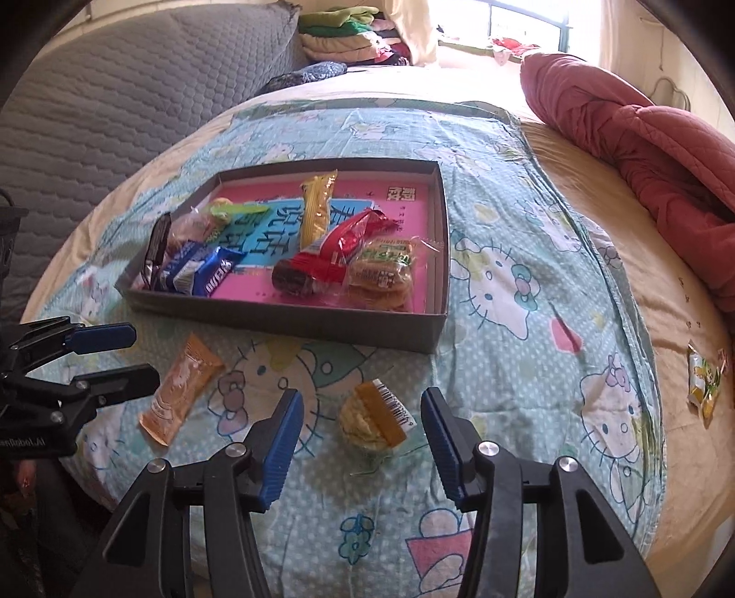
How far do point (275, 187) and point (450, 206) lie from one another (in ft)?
0.707

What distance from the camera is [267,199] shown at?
0.303m

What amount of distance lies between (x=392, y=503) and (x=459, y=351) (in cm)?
10.1

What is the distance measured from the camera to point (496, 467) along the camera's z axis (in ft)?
0.214

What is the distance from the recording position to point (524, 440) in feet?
0.438

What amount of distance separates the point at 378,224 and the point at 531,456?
8.28 inches

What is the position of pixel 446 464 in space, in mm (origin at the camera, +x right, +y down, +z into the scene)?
(26, 46, 80)

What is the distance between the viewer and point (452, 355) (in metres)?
0.172

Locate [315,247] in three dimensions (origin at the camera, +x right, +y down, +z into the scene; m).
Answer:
(-0.033, -0.051, 0.187)

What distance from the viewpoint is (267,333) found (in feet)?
0.635

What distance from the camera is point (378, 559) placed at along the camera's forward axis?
0.350ft

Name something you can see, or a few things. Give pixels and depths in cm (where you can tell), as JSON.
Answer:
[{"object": "red wrapper", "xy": [340, 249], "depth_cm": 18.4}, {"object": "small green-yellow packet", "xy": [705, 382]}, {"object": "bed", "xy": [574, 193], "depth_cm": 30.3}, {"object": "shallow grey box tray", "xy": [285, 318], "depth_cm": 17.6}, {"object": "pale blue cartoon-cat sheet", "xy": [519, 295], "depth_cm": 20.9}, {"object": "red quilt", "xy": [643, 152]}]

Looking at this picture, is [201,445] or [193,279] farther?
[193,279]

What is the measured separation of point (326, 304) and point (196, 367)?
0.102 metres

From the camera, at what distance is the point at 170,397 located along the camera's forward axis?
0.511 feet

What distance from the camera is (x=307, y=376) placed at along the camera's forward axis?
174mm

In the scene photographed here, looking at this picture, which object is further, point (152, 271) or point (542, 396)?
point (152, 271)

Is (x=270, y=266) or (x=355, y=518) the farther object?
(x=270, y=266)
